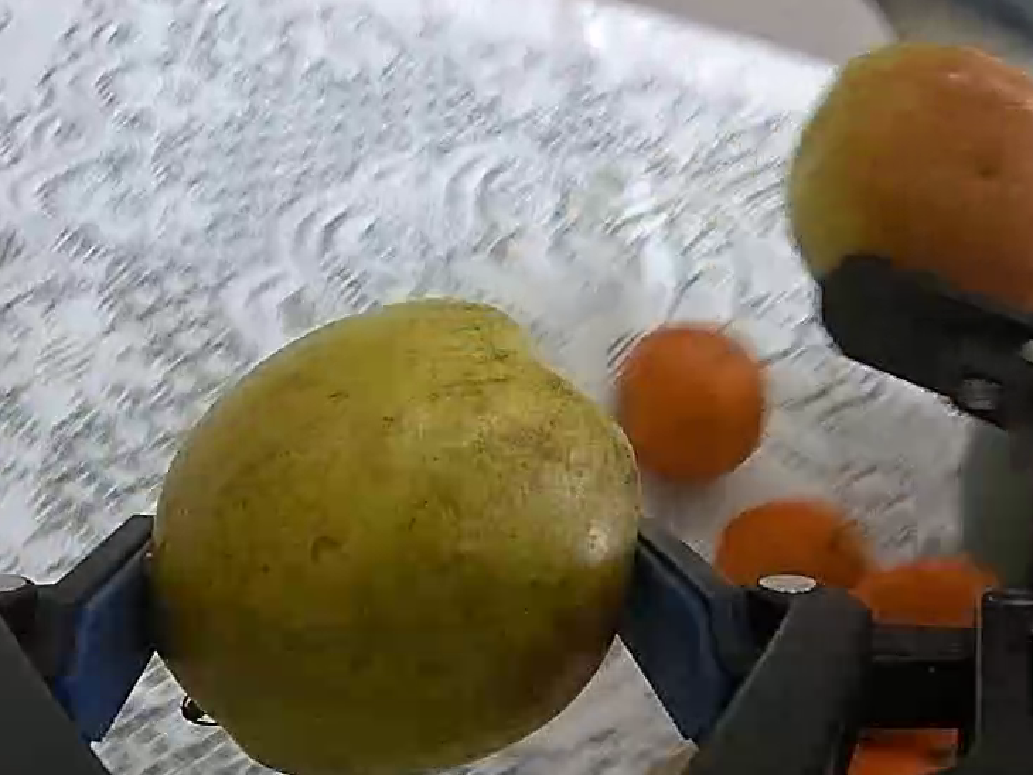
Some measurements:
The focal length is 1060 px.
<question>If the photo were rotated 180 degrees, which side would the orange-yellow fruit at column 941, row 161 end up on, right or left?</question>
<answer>left</answer>
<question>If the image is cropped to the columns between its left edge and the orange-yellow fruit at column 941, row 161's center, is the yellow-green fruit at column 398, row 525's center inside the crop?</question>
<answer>yes</answer>
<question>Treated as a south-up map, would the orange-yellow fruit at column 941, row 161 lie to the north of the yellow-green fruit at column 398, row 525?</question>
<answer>no</answer>
